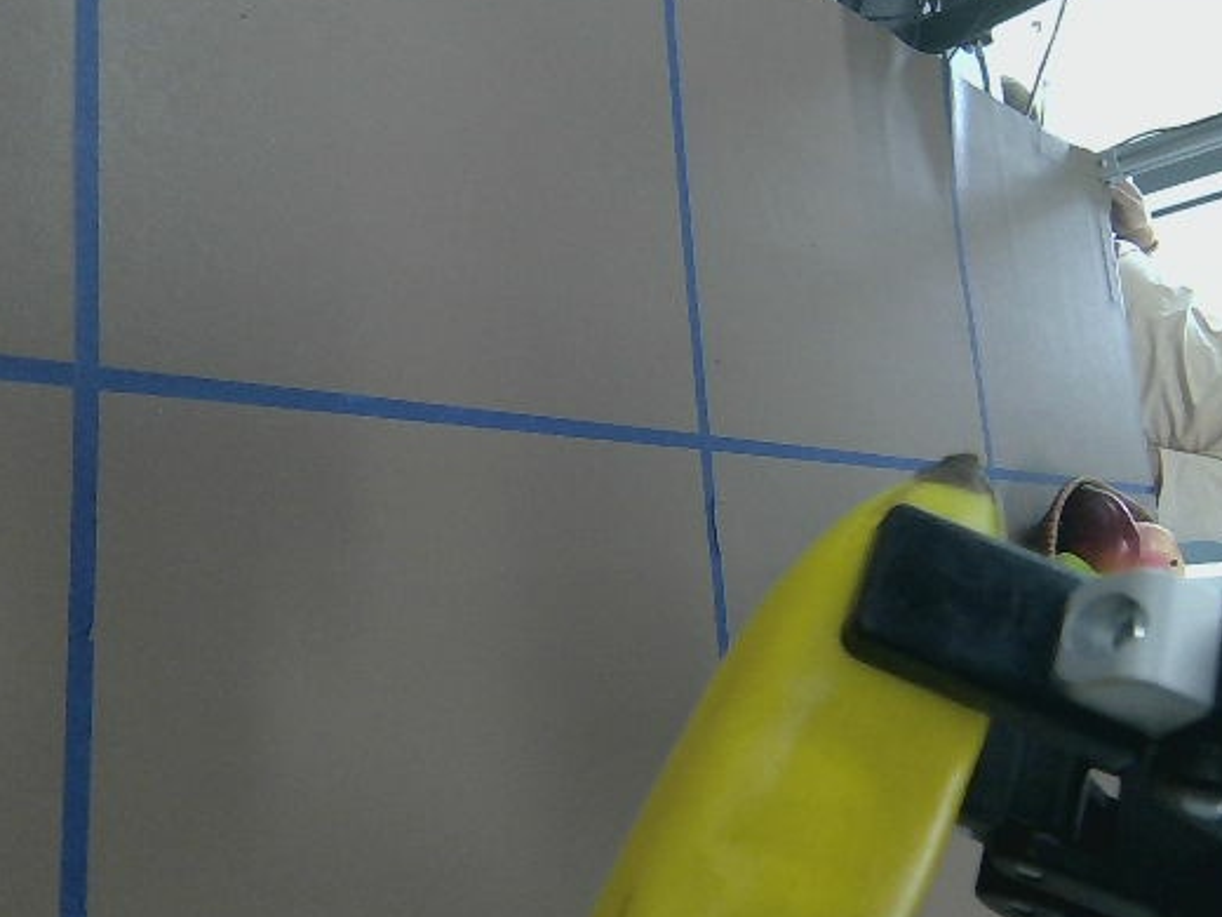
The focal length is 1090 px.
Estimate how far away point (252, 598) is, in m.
0.476
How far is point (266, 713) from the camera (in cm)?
47.1
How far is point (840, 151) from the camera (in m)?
0.891
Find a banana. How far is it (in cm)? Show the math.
Position in the image: (790, 833)
Endpoints: (708, 690), (959, 802)
Span in pixels = sqrt((959 - 708)^2 + (802 - 690)^2) = 275 px
Actual span ≈ 4.6 cm
Distance = focal length * actual span / span in pixels = 1090 * 4.6 / 275 = 18.2 cm
